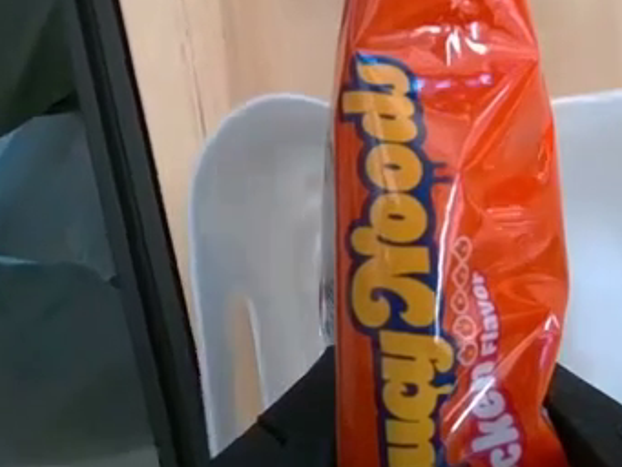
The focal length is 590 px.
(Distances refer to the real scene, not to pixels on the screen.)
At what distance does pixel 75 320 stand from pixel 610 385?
0.379 meters

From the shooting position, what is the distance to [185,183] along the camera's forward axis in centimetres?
21.8

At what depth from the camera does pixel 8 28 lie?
18.29 inches

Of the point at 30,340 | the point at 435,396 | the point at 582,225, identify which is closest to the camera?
the point at 435,396

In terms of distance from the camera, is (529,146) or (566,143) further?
(566,143)

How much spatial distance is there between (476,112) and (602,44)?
159mm

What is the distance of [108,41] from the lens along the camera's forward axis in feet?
0.747

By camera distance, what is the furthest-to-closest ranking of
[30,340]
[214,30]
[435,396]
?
1. [30,340]
2. [214,30]
3. [435,396]

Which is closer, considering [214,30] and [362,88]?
[362,88]

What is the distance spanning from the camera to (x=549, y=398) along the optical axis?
3.08 inches

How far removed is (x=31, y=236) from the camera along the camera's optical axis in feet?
3.210

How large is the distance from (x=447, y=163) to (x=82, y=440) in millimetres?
428

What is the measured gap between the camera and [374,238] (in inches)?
2.75

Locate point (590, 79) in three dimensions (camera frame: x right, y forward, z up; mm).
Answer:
(98, 201, 54)

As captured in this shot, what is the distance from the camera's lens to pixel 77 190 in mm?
971

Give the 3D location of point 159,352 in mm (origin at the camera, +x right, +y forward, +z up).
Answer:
(-53, 214, -43)

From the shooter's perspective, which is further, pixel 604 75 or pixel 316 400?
pixel 604 75

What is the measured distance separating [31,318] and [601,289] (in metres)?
0.394

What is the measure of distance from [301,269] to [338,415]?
0.138 metres

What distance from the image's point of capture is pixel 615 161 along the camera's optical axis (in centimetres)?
19.7

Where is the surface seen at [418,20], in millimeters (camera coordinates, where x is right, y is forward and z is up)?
(14, 78, 28)

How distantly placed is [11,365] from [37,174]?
2.061ft

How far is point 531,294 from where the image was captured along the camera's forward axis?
7.2 centimetres
